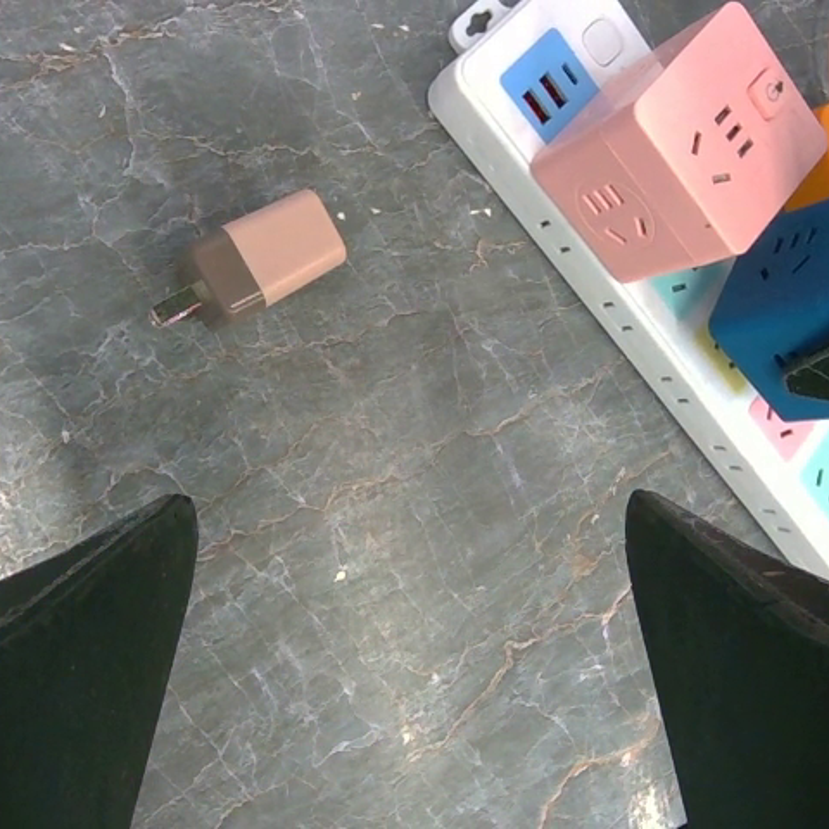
Q1. Does the left half of the photo contain less or more of the small tan charger at (275, 249) than the right half?
A1. More

Q2. A person stands across from the camera looking straight at it. To that person, is the small pink charger at (693, 145) on the left or right side of the small tan charger at (275, 249)?
A2. Left

